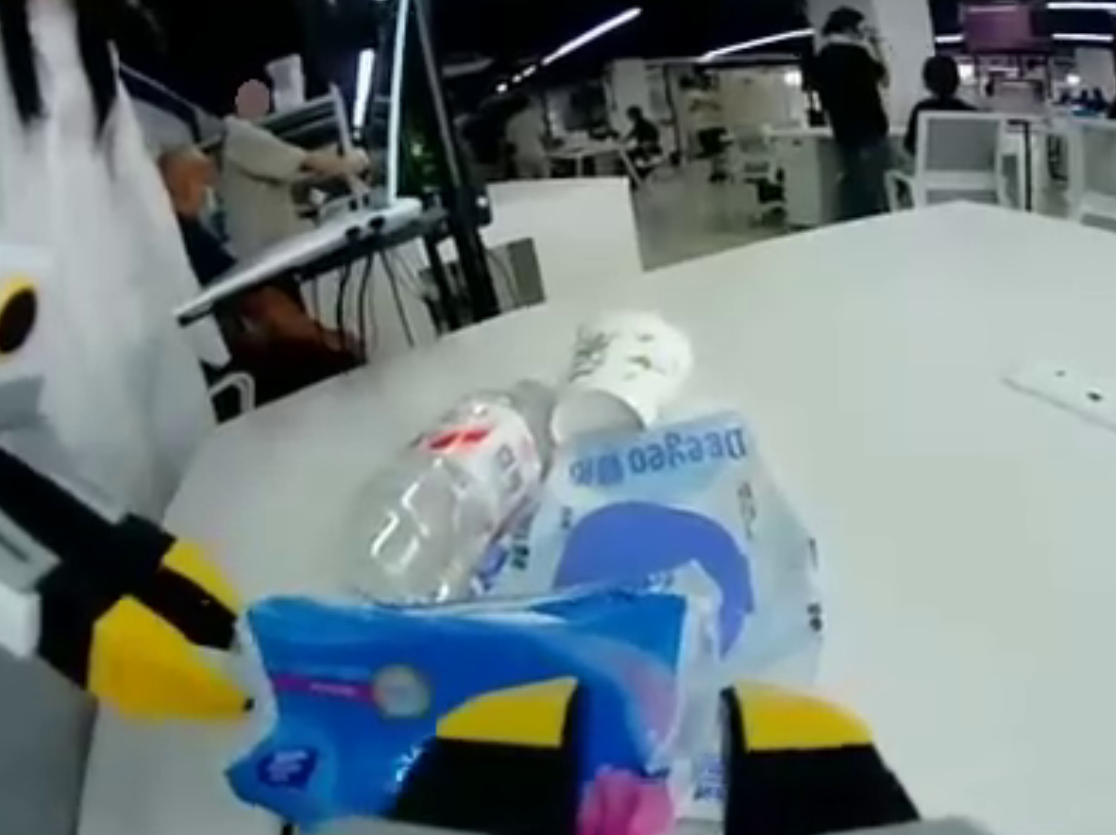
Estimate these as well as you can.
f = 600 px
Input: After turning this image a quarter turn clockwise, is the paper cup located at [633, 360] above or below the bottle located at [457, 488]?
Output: below
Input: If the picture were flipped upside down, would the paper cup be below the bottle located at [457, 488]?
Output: yes
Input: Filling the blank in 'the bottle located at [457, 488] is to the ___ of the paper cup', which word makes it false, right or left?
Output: right
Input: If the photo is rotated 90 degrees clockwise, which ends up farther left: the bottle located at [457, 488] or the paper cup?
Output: the bottle
